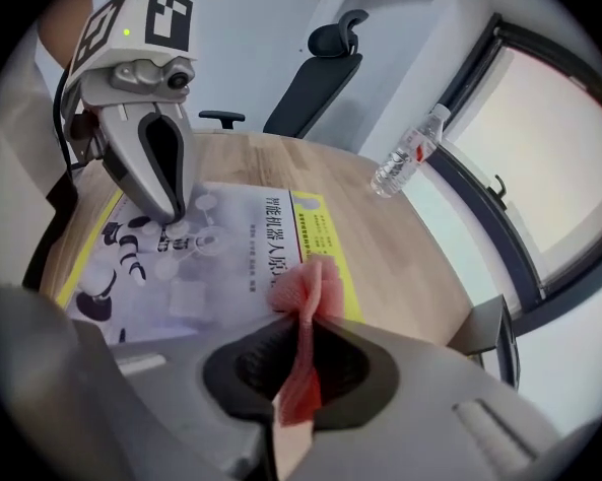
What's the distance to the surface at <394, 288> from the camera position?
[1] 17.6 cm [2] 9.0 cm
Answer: [1] 17.6 cm
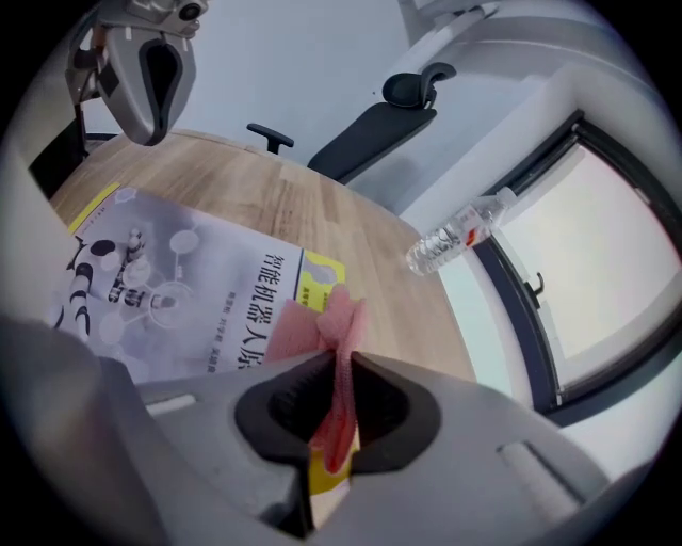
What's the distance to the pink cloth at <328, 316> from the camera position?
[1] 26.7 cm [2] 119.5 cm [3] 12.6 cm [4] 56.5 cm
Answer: [3] 12.6 cm
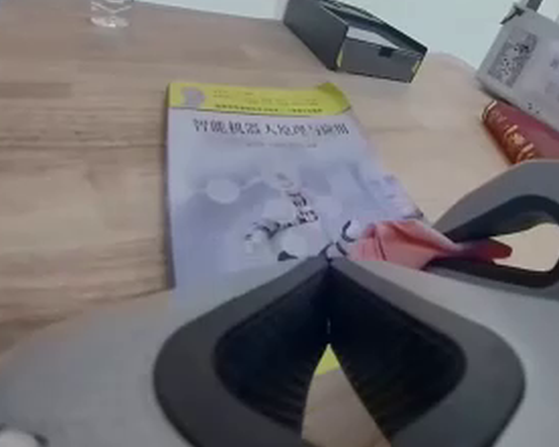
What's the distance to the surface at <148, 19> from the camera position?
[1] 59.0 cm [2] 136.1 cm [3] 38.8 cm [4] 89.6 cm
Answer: [3] 38.8 cm
